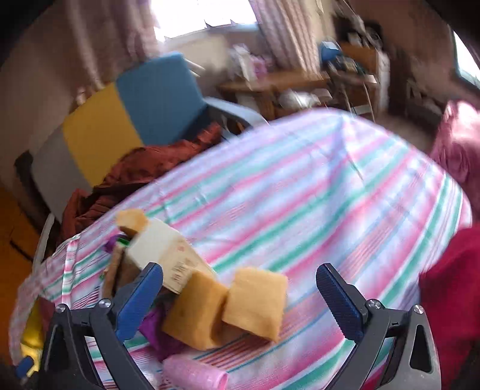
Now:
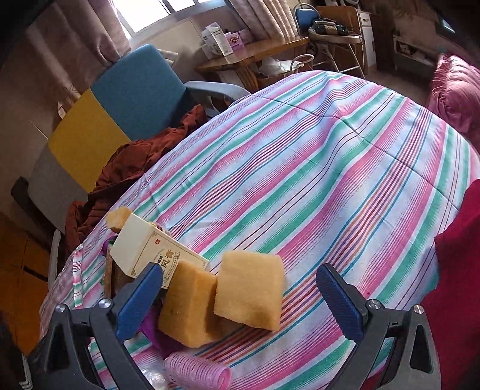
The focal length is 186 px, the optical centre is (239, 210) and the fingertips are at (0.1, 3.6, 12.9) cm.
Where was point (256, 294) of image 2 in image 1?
[264, 306]
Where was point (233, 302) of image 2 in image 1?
[242, 311]
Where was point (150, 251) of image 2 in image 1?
[172, 257]
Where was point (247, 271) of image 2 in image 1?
[257, 285]
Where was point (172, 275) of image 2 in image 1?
[186, 282]
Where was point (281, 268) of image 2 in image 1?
[286, 287]
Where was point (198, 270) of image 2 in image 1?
[213, 280]
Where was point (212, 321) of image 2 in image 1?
[217, 329]
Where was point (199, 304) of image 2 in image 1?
[209, 311]
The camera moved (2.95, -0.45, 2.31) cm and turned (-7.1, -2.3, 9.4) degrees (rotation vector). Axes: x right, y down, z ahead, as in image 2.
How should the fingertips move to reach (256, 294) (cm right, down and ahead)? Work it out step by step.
Match in image 1: (264, 306)
Lens distortion: too large to triangulate
Depth ≈ 14.5 cm
Right of the camera ≈ 1.5 cm
Down from the camera ≈ 7.1 cm
Offset = (right, down, depth) - fingertips = (1.5, 7.1, 14.5) - (0.1, 3.6, 12.9) = (1.4, 3.5, 1.6) cm
Would the fingertips close on that exact spot? no
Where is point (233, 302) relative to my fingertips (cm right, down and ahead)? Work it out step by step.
Match in image 1: (242, 311)
Lens distortion: too large to triangulate
Depth ≈ 14.6 cm
Right of the camera ≈ -0.5 cm
Down from the camera ≈ 7.9 cm
Offset = (right, down, depth) - fingertips = (-0.5, 7.9, 14.6) - (0.1, 3.6, 12.9) = (-0.6, 4.3, 1.7) cm
Would the fingertips close on that exact spot? no
